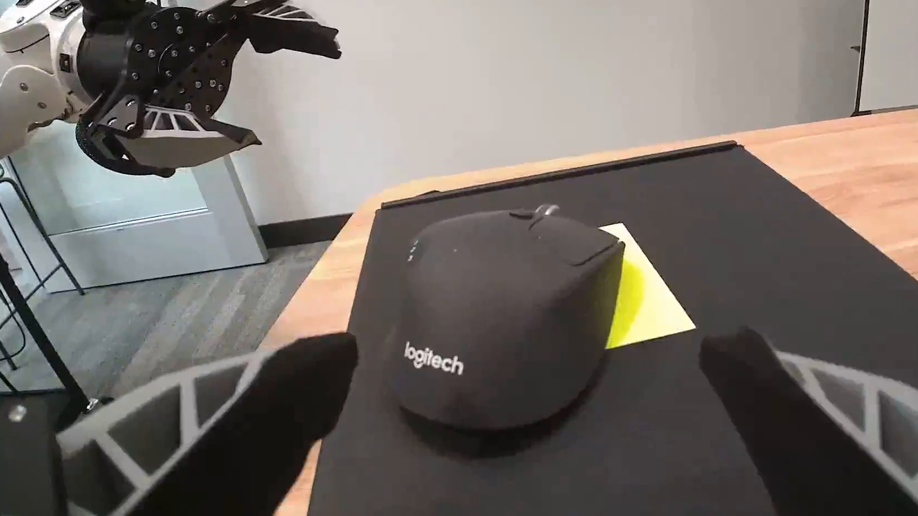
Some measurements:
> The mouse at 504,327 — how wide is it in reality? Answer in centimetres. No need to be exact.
Approximately 7 cm.
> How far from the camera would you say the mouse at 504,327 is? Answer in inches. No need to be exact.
6 in.
